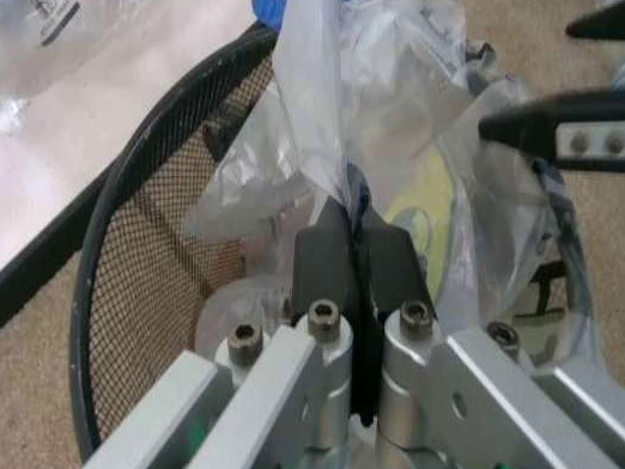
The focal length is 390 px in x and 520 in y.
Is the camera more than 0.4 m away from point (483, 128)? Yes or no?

No

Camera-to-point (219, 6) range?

0.481 m

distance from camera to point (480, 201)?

0.172 m

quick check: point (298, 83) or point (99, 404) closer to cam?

Point (298, 83)

